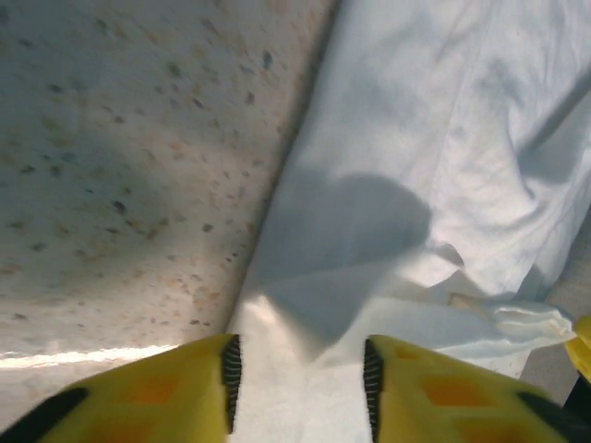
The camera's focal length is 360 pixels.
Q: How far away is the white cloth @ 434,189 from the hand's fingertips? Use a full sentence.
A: The white cloth @ 434,189 is located 10.2 centimetres from the end effector's fingertips.
